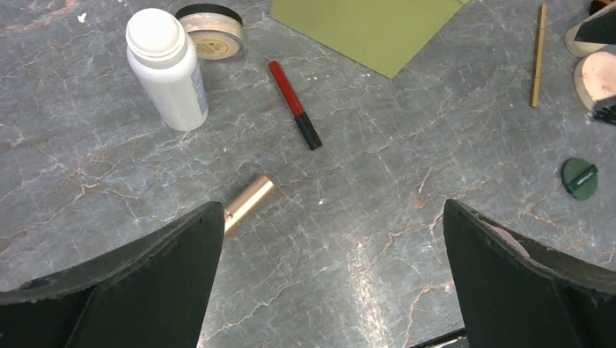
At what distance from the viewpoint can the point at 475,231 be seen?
4.41 inches

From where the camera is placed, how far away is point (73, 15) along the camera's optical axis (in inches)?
14.57

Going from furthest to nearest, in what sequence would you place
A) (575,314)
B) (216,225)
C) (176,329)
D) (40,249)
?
(40,249) > (216,225) > (176,329) > (575,314)

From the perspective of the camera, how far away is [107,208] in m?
0.349

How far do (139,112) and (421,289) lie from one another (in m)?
0.328

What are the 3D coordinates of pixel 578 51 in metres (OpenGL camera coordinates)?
(0.362, 0.164, -0.473)

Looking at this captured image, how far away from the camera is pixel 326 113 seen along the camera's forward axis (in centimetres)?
40.0

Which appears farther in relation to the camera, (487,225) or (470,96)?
(470,96)

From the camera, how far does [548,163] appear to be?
0.442m

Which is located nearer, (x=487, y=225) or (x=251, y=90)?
(x=487, y=225)

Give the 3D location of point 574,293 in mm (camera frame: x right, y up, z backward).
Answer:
(48, -22, -66)

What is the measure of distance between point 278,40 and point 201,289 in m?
0.331

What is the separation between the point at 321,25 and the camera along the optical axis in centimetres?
38.2

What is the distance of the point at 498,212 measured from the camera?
1.371ft

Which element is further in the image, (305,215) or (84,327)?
(305,215)

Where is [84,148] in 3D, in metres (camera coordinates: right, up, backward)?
(-0.199, 0.024, -0.353)

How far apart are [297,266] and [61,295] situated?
0.313 metres

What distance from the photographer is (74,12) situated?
1.216ft

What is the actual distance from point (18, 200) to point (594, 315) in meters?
0.402

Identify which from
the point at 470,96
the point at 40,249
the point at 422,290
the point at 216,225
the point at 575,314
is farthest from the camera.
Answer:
the point at 470,96

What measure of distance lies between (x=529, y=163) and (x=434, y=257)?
6.75 inches

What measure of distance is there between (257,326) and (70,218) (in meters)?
0.188

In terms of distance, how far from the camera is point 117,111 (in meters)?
0.364
